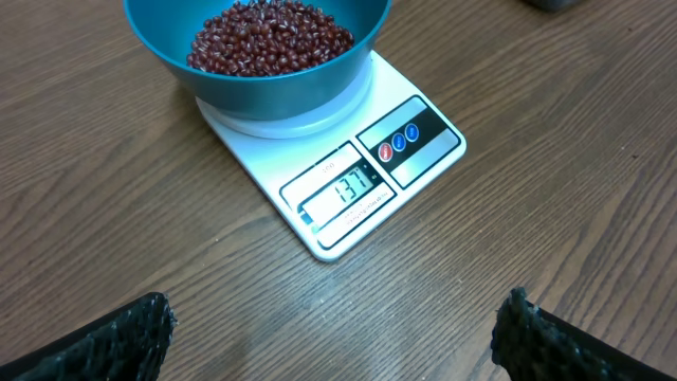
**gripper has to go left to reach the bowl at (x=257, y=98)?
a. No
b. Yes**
b

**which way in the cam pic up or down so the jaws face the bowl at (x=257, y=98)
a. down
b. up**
b

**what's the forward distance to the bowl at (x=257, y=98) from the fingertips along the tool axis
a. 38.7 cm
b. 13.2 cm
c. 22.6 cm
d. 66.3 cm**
b

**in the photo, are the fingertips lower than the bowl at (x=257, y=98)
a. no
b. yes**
b

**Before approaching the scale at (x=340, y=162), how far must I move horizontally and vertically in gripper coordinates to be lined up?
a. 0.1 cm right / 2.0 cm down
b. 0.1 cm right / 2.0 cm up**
a

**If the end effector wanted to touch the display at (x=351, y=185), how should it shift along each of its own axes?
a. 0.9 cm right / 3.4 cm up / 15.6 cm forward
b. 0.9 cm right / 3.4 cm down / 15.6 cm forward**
b

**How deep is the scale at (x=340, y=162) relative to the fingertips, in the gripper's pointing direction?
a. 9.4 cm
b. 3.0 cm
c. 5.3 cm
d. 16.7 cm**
d

